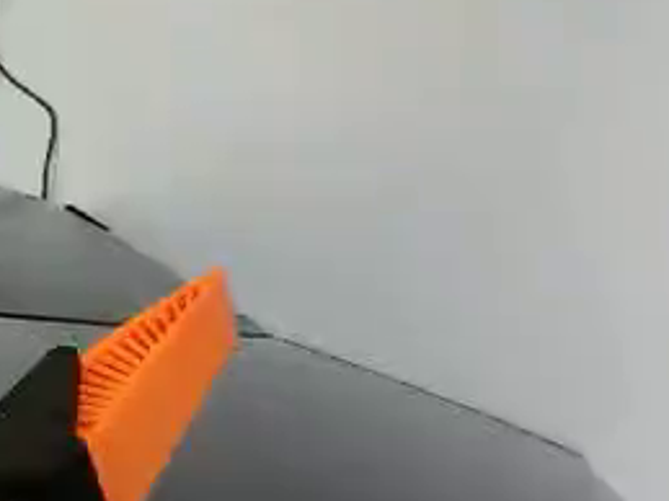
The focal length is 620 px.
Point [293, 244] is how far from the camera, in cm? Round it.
102 centimetres

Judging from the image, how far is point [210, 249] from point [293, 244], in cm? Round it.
13 centimetres

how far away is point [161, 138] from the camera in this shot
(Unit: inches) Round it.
43 inches

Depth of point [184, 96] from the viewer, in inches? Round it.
44 inches

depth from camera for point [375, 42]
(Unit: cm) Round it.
105 centimetres

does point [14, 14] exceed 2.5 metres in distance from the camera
No

